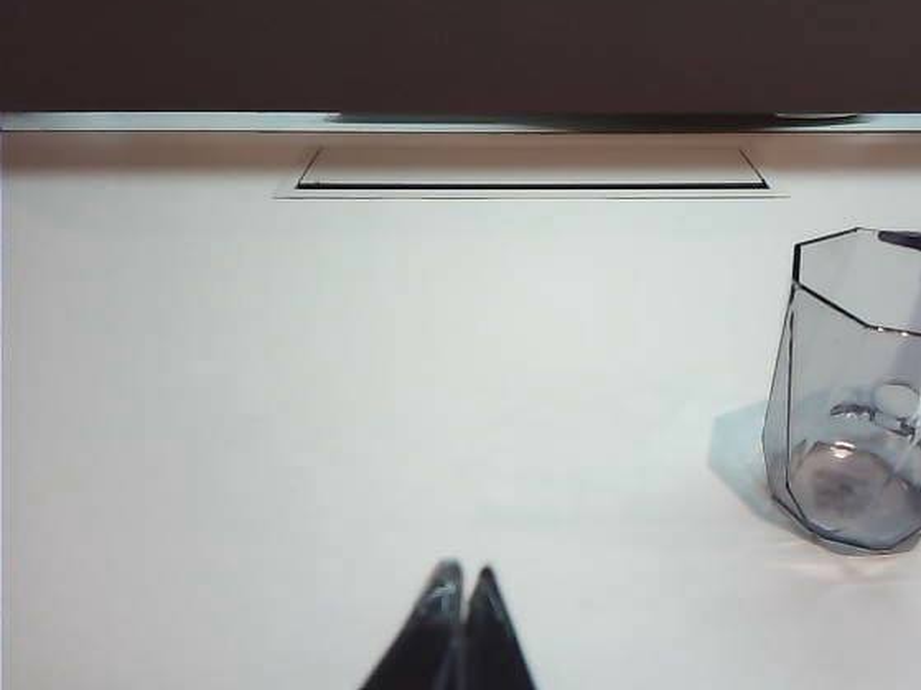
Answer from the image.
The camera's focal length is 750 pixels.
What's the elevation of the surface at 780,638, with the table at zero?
0.0 cm
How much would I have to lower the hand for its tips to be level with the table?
15.1 cm
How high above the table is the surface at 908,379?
8.5 cm
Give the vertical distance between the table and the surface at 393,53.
7.6 cm
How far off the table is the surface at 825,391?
7.1 cm
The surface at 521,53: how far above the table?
7.7 cm
